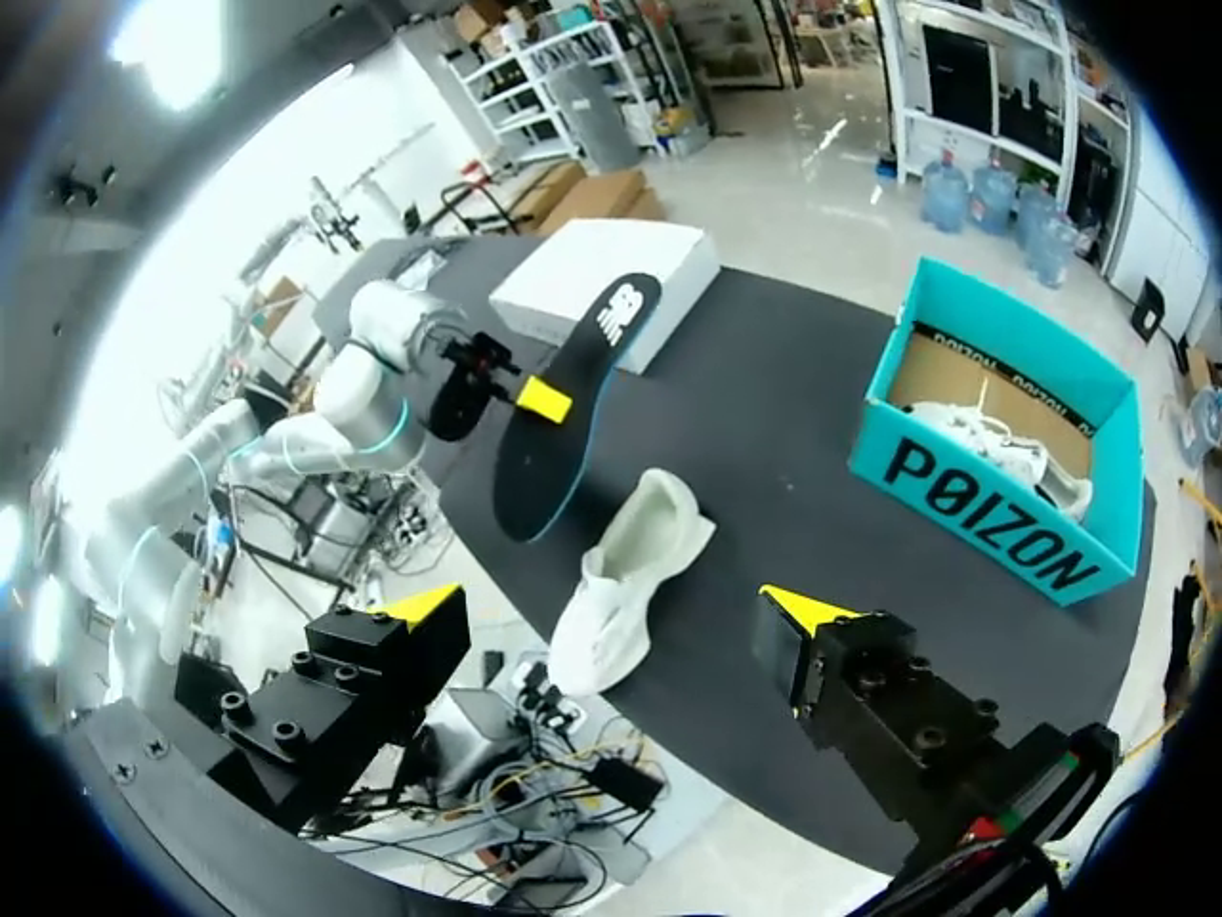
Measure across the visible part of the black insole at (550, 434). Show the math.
Physical size ≈ 25.3 cm
Endpoints: (507, 534), (621, 277)
Size in the image = √((621 − 507)² + (534 − 277)²) = 281 px
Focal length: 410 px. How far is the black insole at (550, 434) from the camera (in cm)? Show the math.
Depth = focal length × physical size / size in the image = 410 × 25.3 / 281 = 36.9 cm
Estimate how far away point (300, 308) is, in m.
3.35
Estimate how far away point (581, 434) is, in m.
0.33
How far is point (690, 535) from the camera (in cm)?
46.5
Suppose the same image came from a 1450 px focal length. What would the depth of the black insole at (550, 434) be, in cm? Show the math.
Depth = focal length × physical size / size in the image = 1450 × 25.3 / 281 = 130.6 cm
